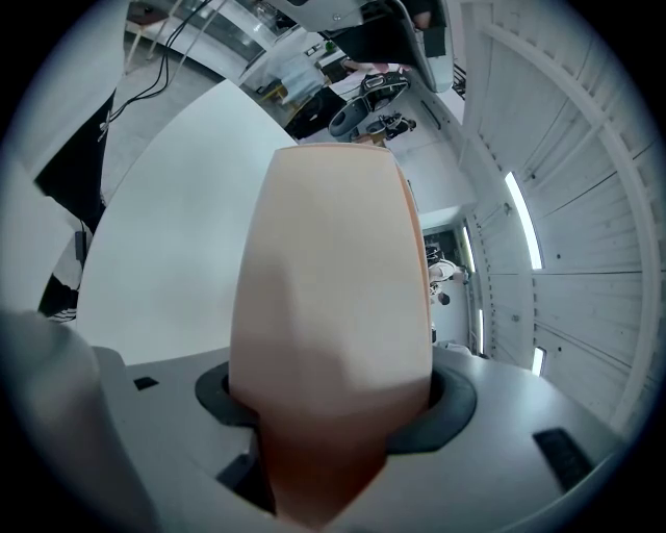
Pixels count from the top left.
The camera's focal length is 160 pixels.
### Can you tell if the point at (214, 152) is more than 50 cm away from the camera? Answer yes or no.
No.

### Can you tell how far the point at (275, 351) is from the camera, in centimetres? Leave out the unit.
6.1

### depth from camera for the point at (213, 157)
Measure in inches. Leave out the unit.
7.3

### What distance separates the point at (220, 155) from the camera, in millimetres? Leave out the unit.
195

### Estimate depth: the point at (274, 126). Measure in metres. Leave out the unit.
0.298

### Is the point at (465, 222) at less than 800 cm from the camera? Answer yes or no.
Yes.

